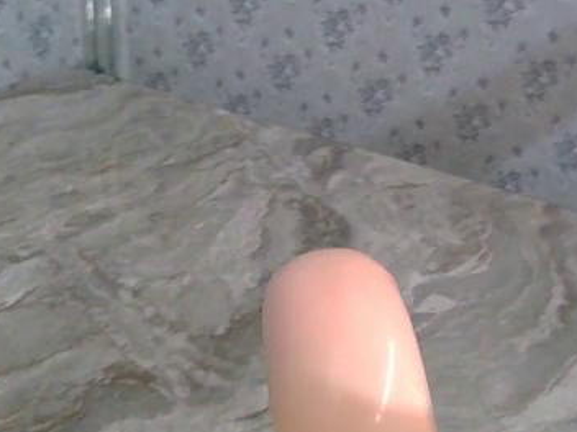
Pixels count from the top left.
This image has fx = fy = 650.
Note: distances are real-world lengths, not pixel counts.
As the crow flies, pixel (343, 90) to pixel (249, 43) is 12.7 centimeters.
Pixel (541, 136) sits 68.6 centimeters from the camera.
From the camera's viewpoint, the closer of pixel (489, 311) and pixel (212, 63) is pixel (489, 311).
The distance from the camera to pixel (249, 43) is 78.8 centimeters.
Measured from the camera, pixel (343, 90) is 76.4 centimeters away.
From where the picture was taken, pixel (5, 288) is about 44.3 centimeters away.
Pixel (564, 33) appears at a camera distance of 63.2 centimeters.
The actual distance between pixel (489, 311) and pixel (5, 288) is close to 33.9 centimeters.
